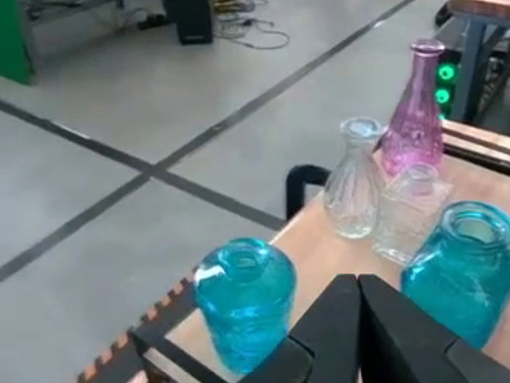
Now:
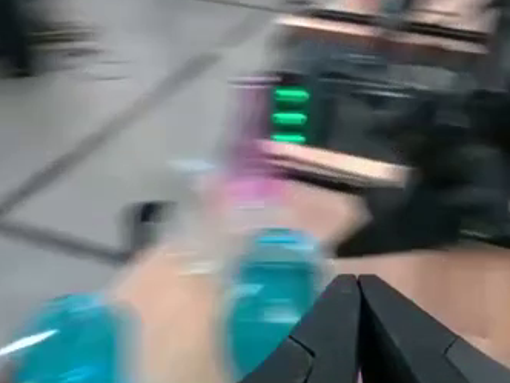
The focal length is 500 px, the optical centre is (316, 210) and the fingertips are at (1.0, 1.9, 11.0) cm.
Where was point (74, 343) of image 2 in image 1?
[247, 283]
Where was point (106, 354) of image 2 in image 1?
[276, 297]
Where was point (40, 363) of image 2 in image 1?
[212, 298]
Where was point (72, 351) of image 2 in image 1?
[245, 290]
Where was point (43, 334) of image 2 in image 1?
[216, 270]
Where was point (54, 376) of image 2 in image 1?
[223, 311]
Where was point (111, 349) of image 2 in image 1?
[283, 293]
